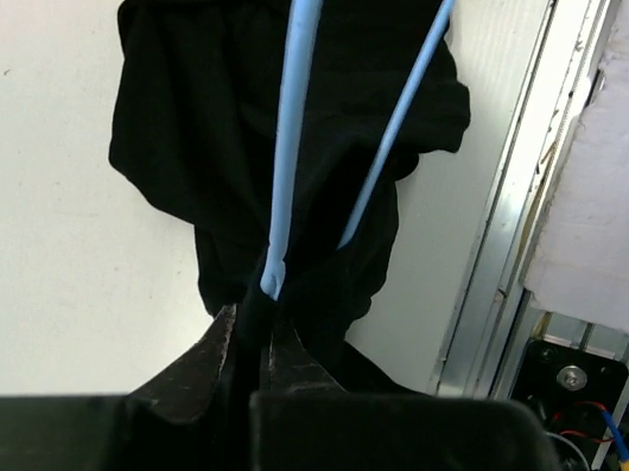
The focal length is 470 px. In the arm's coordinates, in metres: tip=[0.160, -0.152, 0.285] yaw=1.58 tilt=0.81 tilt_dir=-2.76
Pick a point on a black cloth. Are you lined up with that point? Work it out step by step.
Black cloth: pixel (203, 39)
Spot straight below the gripper: (385, 244)
Gap right in the picture ≈ -0.151 m
Gap up in the picture ≈ 0.172 m
Picture right, in the arm's axes = (cos(yaw), sin(yaw)) = (cos(1.58), sin(1.58)) = (-0.009, 1.000)
Picture up, in the arm's axes = (-sin(yaw), cos(yaw)) = (-1.000, -0.009)
Move = gap right · picture right + gap up · picture up = -0.151 · (-0.009, 1.000) + 0.172 · (-1.000, -0.009) = (-0.171, -0.153) m
Goal = tip + move = (0.160, -0.152) + (-0.171, -0.153) = (-0.011, -0.305) m
Length of the move = √((-0.171)² + (-0.153)²) = 0.229 m
Lined up (within 0.02 m)? 0.229 ≥ 0.02, so no
